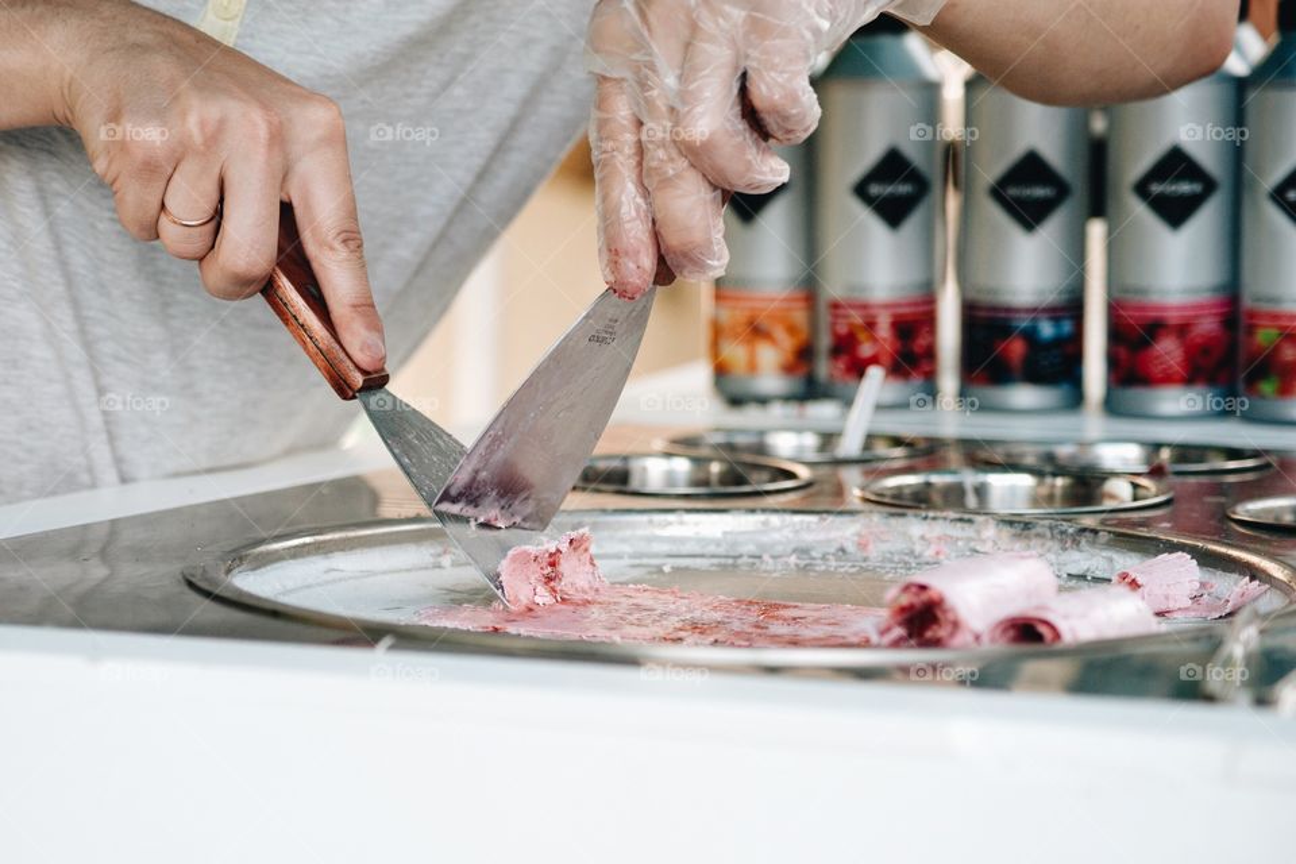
the metal topping canister at pixel column 879, row 213_width - 6.8 cm
longest extent of the small metal bowl at pixel column 1015, row 493 - 14.2 cm
